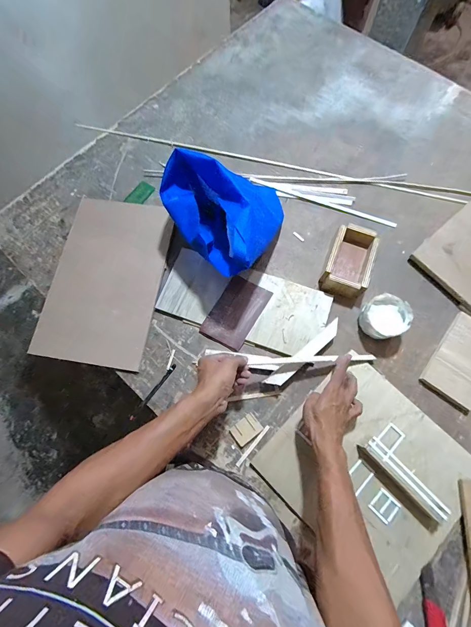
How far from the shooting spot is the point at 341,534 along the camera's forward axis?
366mm

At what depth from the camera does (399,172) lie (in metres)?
0.750

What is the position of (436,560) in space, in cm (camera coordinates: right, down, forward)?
(35.5, 43.6, 51.1)

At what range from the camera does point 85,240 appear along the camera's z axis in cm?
67.9

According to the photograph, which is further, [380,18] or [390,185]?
[380,18]

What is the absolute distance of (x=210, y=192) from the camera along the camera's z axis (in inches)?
23.46

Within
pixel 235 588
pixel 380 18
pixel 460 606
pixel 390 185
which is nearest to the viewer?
pixel 235 588

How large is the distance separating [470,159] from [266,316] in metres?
0.678

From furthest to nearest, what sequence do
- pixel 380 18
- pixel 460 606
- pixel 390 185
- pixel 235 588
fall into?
pixel 380 18
pixel 390 185
pixel 460 606
pixel 235 588

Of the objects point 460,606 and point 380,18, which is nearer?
point 460,606

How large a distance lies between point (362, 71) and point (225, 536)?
3.844ft

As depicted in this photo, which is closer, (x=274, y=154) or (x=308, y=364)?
(x=308, y=364)

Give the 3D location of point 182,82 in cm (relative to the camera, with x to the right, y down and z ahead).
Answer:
(-15.3, -66.7, 83.5)

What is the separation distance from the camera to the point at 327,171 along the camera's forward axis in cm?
76.0

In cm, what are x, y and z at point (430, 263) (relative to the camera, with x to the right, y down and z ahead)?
(44.6, -11.5, 66.2)

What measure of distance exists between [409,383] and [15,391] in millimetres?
1674

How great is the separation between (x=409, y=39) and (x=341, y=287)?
53.06 inches

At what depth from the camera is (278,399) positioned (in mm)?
599

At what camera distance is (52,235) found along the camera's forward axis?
0.724 meters

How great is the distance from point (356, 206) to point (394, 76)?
0.479 m

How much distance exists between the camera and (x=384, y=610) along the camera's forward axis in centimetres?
30.0

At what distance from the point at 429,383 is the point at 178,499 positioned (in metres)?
0.546

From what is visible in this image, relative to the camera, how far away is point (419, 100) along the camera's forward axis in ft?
2.655
